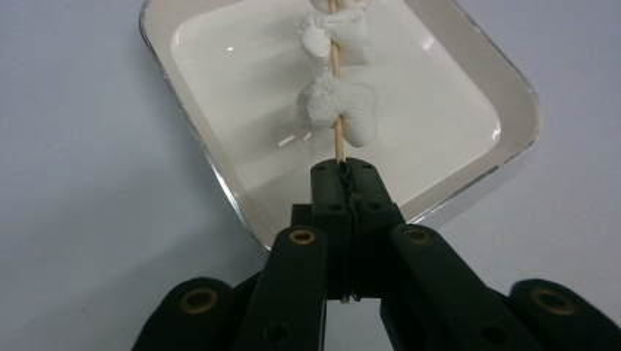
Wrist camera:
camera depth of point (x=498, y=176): 15.4 centimeters
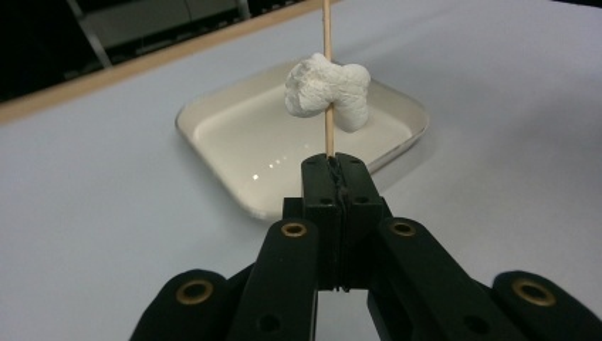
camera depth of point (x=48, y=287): 16.5 centimeters
